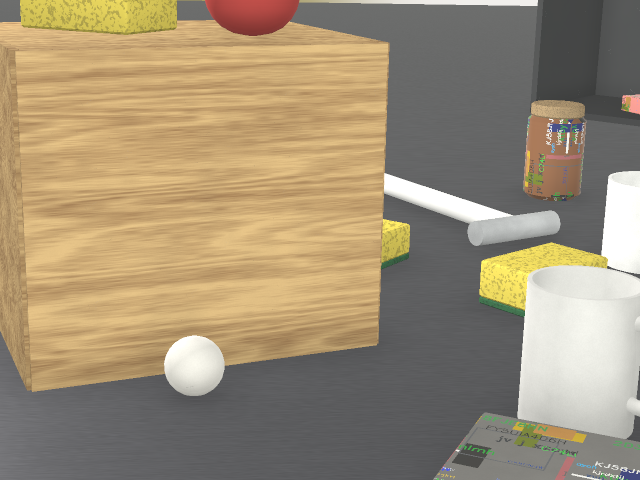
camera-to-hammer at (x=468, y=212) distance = 50.4 inches
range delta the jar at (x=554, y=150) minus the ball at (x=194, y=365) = 24.5 inches
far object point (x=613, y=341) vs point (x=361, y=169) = point (x=361, y=169)
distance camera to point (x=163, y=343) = 32.8 inches
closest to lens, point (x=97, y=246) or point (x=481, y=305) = point (x=97, y=246)
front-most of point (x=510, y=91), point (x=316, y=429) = point (x=316, y=429)
